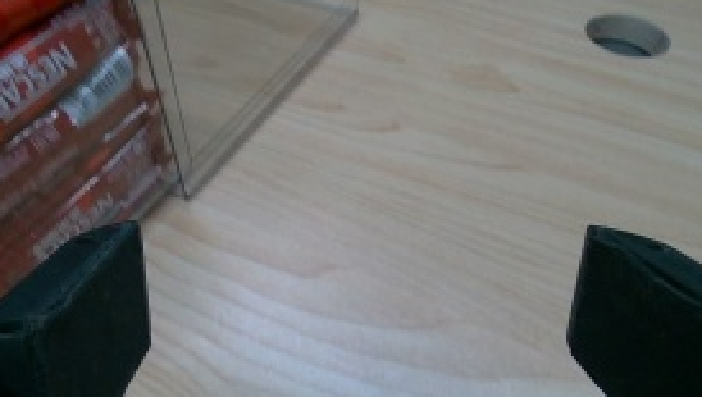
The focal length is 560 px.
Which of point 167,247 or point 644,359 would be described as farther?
point 167,247

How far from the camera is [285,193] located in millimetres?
266

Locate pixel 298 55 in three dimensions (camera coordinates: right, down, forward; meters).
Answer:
(-0.030, -0.079, 0.313)

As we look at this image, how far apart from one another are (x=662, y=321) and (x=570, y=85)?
0.279m

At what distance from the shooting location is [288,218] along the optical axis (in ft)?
0.836

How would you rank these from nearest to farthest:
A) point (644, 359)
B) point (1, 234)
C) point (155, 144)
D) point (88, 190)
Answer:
1. point (644, 359)
2. point (1, 234)
3. point (88, 190)
4. point (155, 144)

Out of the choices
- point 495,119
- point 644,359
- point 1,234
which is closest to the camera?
point 644,359

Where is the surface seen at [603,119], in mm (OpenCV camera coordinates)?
(136, -42, 314)

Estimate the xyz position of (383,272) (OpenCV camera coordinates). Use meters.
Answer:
(0.013, 0.032, 0.237)

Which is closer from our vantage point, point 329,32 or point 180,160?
point 180,160

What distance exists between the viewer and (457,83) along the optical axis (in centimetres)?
33.2

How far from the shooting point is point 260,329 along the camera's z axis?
0.215m

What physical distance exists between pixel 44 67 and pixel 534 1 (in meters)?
0.329

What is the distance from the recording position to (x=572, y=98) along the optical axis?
1.069 ft

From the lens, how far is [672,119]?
31.6cm

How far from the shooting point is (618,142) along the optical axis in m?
0.301

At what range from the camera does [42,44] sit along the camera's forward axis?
0.175 meters

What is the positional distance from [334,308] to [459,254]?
61mm

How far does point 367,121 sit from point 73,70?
15.8 cm

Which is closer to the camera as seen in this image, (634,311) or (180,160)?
(634,311)

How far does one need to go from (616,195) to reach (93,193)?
9.25 inches

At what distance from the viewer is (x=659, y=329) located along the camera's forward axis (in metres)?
0.080

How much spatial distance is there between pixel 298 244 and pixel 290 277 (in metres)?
0.018
